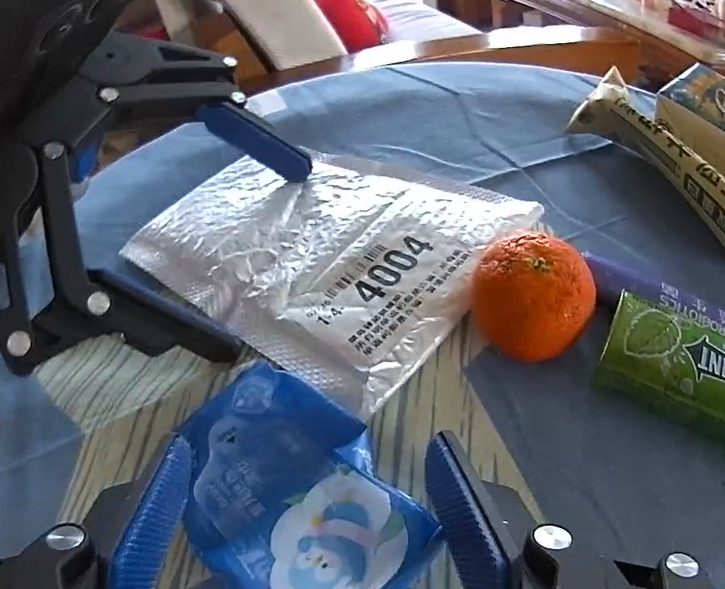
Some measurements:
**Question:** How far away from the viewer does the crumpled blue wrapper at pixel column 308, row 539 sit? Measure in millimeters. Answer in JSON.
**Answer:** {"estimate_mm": 96}

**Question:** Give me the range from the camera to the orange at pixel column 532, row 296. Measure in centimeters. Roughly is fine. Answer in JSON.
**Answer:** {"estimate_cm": 13}

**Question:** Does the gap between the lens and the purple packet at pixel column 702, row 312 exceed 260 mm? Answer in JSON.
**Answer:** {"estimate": false}

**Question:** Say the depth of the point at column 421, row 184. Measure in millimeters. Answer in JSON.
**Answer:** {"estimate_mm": 201}

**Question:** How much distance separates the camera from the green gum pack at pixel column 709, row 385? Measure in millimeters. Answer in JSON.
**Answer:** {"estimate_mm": 105}

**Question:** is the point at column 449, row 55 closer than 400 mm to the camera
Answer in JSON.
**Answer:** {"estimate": false}

